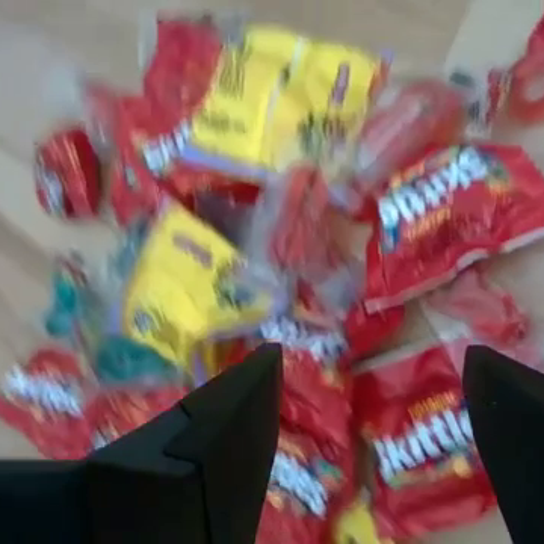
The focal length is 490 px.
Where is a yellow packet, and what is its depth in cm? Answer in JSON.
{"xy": [195, 299], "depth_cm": 23.2}
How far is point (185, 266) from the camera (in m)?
0.23
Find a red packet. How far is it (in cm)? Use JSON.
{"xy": [470, 204], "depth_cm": 18.8}
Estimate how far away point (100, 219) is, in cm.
30.5
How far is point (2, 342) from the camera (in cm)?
33.6
